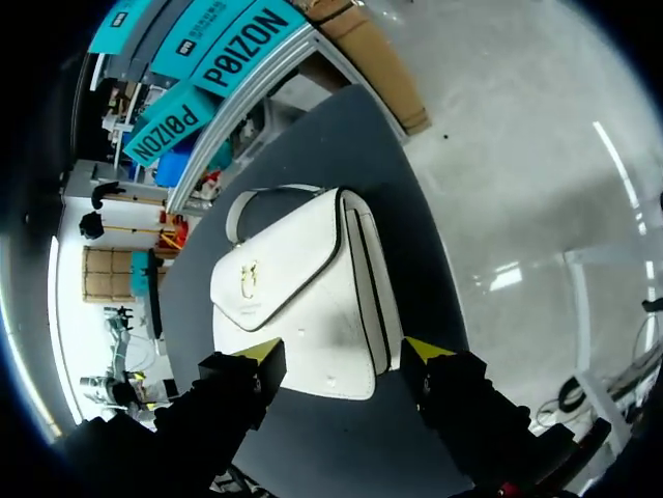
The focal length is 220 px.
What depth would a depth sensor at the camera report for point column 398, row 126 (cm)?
80.0 cm.

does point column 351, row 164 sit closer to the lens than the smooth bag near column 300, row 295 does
No.

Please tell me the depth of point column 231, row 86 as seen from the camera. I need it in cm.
43.6 cm.

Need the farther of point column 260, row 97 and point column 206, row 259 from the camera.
Point column 260, row 97.

